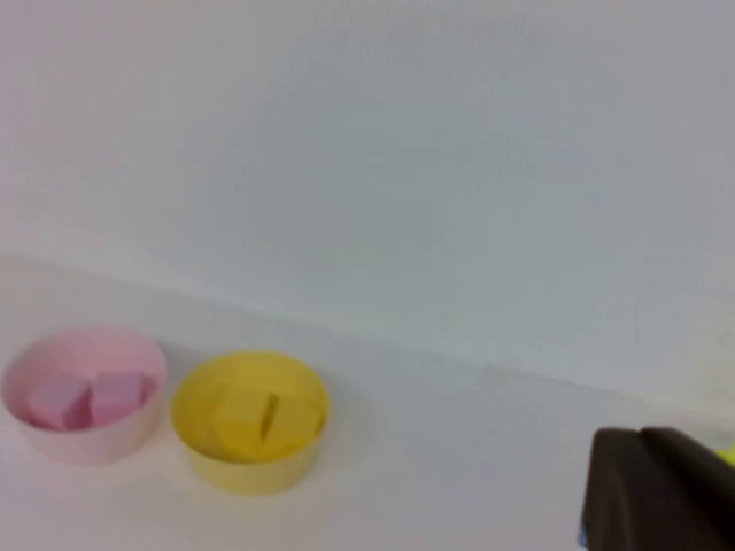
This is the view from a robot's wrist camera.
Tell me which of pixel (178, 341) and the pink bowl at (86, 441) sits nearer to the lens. the pink bowl at (86, 441)
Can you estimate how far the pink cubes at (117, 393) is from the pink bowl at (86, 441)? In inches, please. 2.2 inches
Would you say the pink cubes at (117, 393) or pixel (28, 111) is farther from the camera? pixel (28, 111)
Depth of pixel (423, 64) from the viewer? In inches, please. 20.7 inches
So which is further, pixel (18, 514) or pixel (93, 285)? pixel (93, 285)
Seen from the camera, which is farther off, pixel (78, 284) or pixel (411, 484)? pixel (78, 284)
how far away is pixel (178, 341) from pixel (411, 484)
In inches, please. 10.2 inches
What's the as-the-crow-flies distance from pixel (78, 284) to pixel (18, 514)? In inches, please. 10.7 inches
